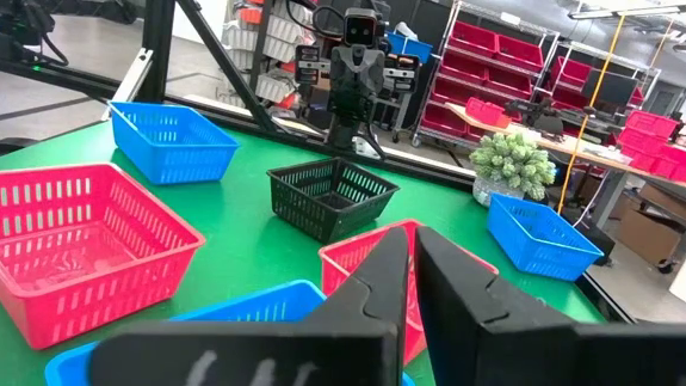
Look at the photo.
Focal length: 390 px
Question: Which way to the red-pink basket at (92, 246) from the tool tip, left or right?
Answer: Going by the photo, left.

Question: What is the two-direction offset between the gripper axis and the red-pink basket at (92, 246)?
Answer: You'd move 24.8 cm left and 11.5 cm down.

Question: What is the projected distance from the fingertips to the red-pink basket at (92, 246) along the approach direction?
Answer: I'd say 18.8 cm.

